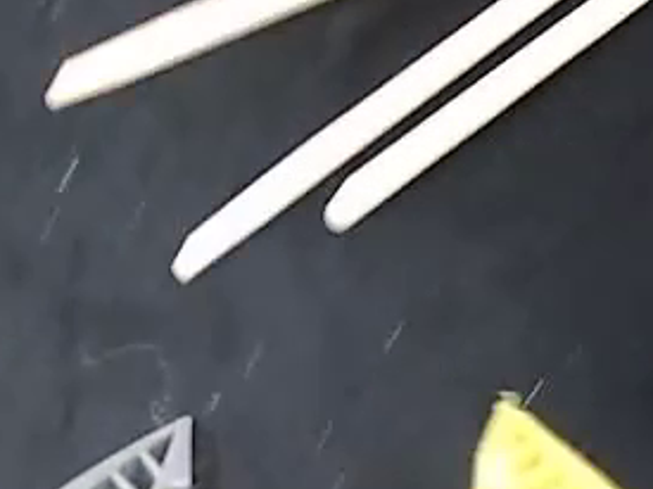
<question>Which object, pixel column 127, row 468 or pixel column 566, row 259, has more distance to the camera?</question>
<answer>pixel column 566, row 259</answer>
<question>Using depth, how far is pixel column 217, row 124 from pixel column 15, row 231 (cm)? Digits only.</question>
<answer>4.5</answer>
<question>How far off is pixel column 288, row 150 from whoever took this picture (cm)? Digits only.</question>
<answer>19.9</answer>
<question>Give me the direct distance from pixel column 127, row 468 to pixel column 566, row 259. (Unit: cm) Digits only.</question>
<answer>9.8</answer>
